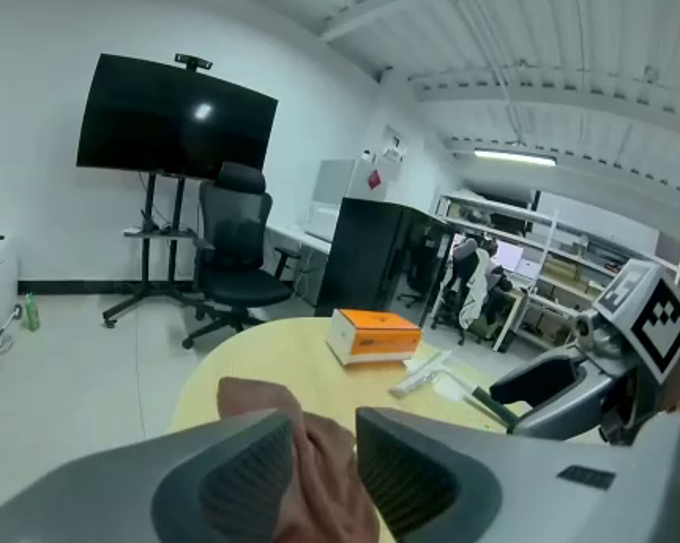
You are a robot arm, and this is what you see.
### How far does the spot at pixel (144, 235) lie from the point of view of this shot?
The depth is 161 cm.

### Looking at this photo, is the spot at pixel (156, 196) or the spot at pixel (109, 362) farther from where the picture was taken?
My answer is the spot at pixel (156, 196).

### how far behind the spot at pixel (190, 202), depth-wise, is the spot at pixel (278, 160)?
Around 82 cm deeper.

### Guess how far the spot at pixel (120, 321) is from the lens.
That's 168 cm.

